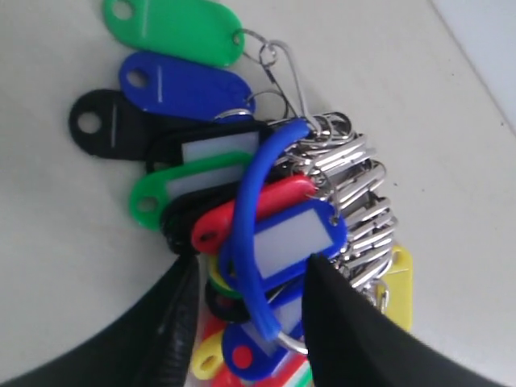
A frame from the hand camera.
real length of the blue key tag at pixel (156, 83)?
4.7 cm

